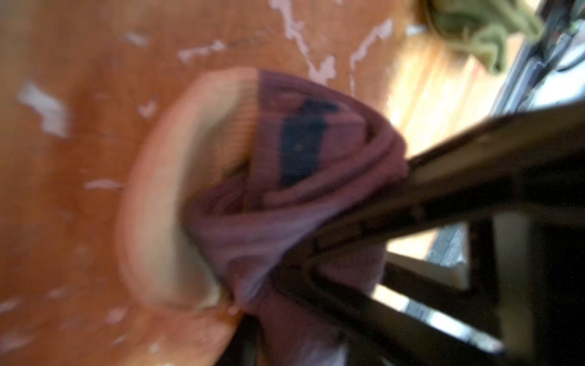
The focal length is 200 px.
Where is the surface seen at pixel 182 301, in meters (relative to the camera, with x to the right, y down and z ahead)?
(-0.047, 0.048, 0.084)

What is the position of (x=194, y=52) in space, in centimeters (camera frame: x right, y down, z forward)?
(-3.1, -3.5, 6.2)

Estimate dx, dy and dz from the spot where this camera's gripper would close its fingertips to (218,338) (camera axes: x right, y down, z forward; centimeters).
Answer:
(-3.8, 2.3, 0.6)

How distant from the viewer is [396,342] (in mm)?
53

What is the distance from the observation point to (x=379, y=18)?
9.5 centimetres

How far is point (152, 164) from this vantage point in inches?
2.53

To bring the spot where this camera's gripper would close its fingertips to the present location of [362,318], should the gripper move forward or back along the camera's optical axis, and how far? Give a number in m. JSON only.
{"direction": "back", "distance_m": 0.035}

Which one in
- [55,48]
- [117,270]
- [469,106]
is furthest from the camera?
[469,106]

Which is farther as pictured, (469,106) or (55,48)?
(469,106)

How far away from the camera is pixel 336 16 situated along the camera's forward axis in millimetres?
83

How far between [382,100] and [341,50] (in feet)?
0.122

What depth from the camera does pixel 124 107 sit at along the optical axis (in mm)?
58

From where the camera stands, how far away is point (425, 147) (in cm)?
14.9

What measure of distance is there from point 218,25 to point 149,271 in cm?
8.2

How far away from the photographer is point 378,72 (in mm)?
104

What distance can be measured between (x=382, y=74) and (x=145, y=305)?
14.1cm

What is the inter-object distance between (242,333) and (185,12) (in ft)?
0.304

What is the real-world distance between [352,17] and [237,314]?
13.9 centimetres

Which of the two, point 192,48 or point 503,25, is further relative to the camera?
point 503,25

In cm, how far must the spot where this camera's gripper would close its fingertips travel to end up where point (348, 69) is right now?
10.0

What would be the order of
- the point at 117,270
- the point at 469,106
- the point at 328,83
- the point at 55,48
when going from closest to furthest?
the point at 55,48 < the point at 117,270 < the point at 328,83 < the point at 469,106

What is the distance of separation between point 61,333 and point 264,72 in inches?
4.07

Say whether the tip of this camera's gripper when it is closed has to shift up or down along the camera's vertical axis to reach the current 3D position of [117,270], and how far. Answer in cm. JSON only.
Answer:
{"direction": "up", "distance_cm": 2.1}

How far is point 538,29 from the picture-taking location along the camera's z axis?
108 millimetres

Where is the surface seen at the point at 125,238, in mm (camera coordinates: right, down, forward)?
(-56, 19, 67)

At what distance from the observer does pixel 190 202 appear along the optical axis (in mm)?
71
